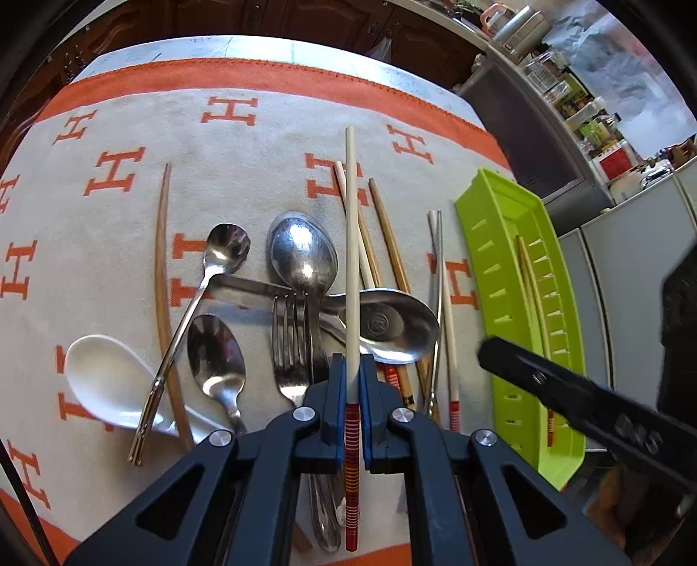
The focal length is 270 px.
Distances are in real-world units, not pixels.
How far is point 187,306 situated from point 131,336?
39mm

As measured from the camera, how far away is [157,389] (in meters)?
0.10

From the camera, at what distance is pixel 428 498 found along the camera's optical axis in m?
0.04

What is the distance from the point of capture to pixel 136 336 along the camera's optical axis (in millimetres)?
111

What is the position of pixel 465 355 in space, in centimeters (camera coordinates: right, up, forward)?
(9.0, -4.6, 18.5)

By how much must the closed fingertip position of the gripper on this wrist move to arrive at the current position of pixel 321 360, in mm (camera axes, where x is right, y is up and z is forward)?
(-13, 0, 9)

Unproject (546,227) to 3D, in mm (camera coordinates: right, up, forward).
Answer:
(221, 75, 229)

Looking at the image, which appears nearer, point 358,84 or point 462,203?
point 462,203

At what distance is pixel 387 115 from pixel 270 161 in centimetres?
15.5

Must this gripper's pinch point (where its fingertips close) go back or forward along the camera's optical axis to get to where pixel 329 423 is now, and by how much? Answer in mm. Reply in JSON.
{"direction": "back", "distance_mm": 57}

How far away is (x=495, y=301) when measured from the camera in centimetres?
18.9

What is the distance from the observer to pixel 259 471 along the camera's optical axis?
0.05 m

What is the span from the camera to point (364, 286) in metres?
0.17

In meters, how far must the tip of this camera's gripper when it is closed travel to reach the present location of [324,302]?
0.04

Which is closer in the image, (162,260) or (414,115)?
(162,260)

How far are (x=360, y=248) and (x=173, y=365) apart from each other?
0.431 feet

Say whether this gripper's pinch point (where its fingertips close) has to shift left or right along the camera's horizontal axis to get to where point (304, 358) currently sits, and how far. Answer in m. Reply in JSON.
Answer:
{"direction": "left", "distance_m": 0.022}

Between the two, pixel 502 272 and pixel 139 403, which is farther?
pixel 502 272

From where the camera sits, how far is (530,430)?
14.2cm

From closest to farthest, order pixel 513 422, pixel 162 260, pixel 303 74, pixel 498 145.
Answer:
pixel 162 260, pixel 513 422, pixel 303 74, pixel 498 145

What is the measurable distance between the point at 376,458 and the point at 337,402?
2.7 cm

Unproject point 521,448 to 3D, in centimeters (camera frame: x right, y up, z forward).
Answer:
(13.2, -11.6, 14.6)

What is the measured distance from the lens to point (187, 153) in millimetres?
149

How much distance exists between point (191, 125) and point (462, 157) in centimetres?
28.7

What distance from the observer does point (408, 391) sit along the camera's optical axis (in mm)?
156

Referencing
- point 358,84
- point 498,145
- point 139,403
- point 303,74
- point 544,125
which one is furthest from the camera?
point 544,125

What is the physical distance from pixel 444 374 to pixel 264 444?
144mm
